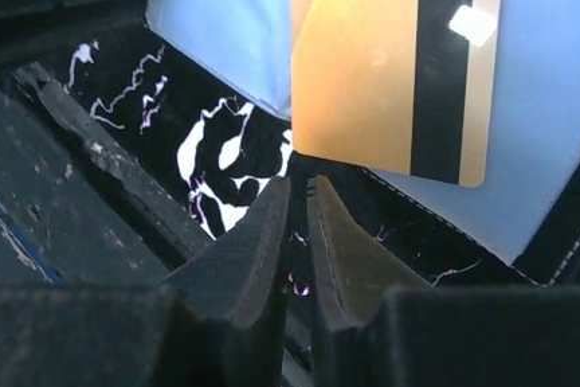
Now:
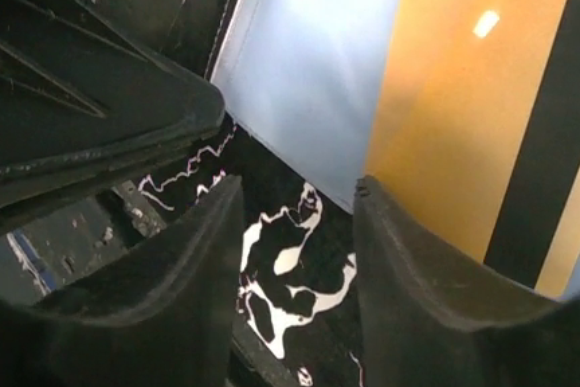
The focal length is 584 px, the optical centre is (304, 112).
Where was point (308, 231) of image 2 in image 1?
[245, 118]
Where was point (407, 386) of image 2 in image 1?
on the gripper
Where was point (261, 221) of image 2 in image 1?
[202, 118]
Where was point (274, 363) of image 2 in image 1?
hidden
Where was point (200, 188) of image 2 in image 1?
[146, 99]
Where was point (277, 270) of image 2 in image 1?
[222, 165]
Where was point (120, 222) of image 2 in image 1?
[78, 158]
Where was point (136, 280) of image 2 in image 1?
on the gripper
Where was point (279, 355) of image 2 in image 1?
hidden
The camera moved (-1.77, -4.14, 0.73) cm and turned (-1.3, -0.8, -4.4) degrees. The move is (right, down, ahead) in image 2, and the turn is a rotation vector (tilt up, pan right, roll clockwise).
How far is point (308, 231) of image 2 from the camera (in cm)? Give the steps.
In image 1: (245, 118)
Lens distortion: small
With the camera's turn undone = (245, 118) rotated by (1.3, 0.8, 4.4) degrees = (253, 101)
Disparity in y = 101 - 231 = -130 px
Pixels from centre = 101 - 112 = -11 px
Depth = (focal length * move down - pixels from centre * move ahead) / disparity = (584 * (-4.14) - (-11) * 0.73) / (-130) = (-2417.76 - (-8.03)) / (-130) = -2409.73 / (-130) = 18.5 cm
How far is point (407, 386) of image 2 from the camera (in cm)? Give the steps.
In image 1: it moves with the camera, so can't triangulate
Estimated depth ≈ 8.3 cm
